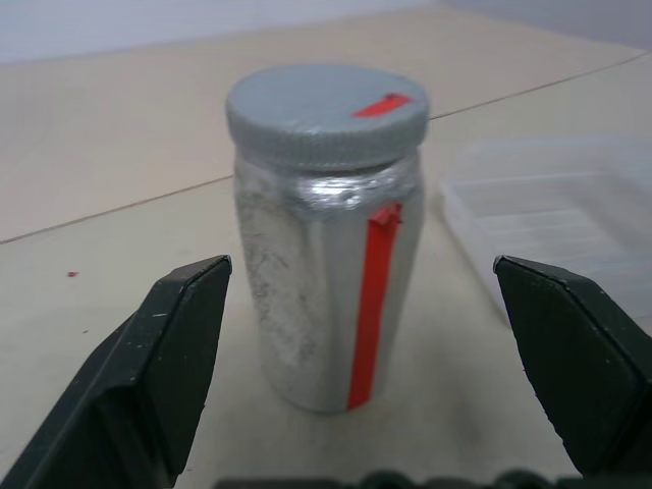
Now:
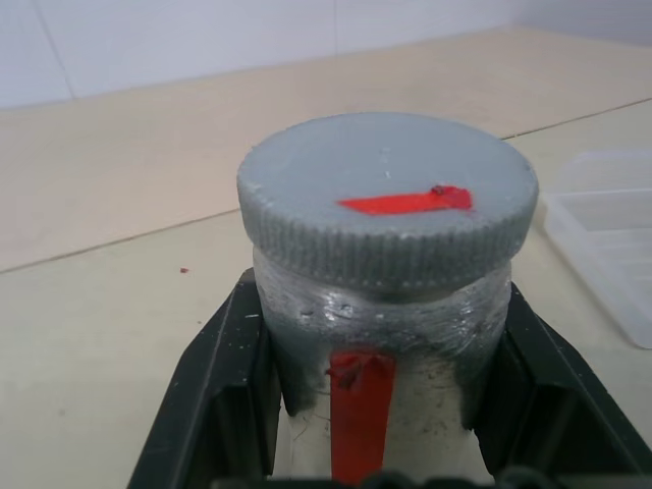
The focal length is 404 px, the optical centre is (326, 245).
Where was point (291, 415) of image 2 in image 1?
on the gripper
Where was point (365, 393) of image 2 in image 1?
moved
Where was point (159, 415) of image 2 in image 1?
on the gripper
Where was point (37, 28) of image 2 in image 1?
out of view
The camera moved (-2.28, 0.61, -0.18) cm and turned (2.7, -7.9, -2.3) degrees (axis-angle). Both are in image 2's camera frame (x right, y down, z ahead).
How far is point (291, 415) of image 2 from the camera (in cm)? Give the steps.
Match in image 1: it moves with the camera, so can't triangulate
Depth ≈ 7.7 cm
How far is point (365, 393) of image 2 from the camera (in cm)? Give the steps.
Match in image 1: it moved, so can't triangulate
Depth ≈ 6.2 cm
